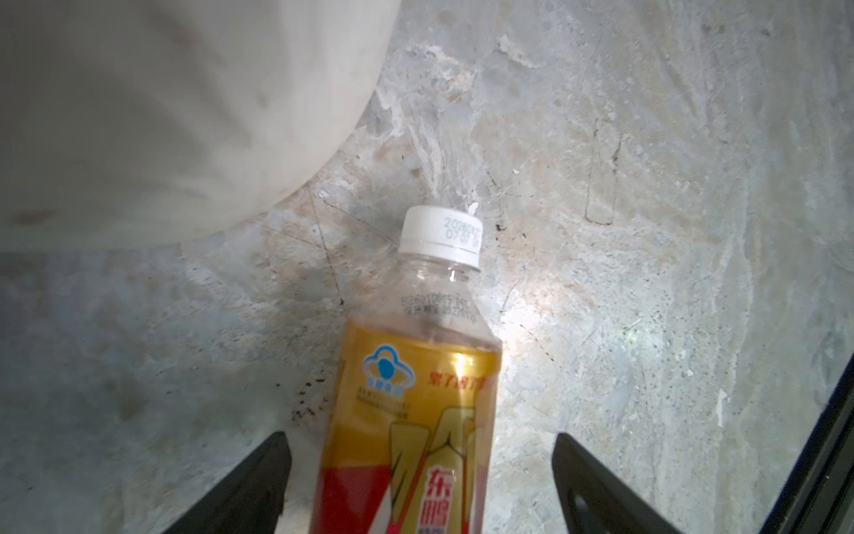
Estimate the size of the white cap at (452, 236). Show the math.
True size ≈ 2.8 cm
Edges: (403, 226), (481, 242)
Apparent size = √((481 - 403)² + (242 - 226)²) = 80 px
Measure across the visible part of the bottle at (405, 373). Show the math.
True size ≈ 5.0 cm
Edges: (341, 366), (496, 385)
Apparent size = √((496 - 341)² + (385 - 366)²) = 156 px
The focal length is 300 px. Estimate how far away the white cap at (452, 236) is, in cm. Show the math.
Depth = focal length · true size / apparent size = 300 · 2.8 / 80 = 10.5 cm
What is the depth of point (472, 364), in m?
0.088
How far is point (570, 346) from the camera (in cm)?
16.5
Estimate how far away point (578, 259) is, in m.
0.166
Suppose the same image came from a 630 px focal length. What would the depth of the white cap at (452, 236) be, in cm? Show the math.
Depth = focal length · true size / apparent size = 630 · 2.8 / 80 = 22.1 cm
